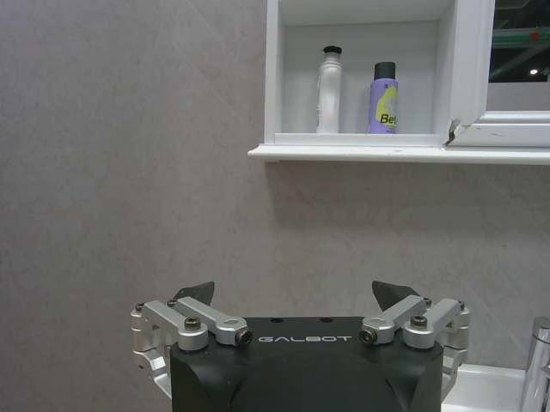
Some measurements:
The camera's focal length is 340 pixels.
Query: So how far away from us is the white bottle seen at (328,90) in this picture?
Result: 55 cm
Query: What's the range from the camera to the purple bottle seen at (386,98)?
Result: 54 cm
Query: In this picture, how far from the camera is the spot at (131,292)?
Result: 70 cm
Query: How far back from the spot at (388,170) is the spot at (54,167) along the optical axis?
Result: 10 cm
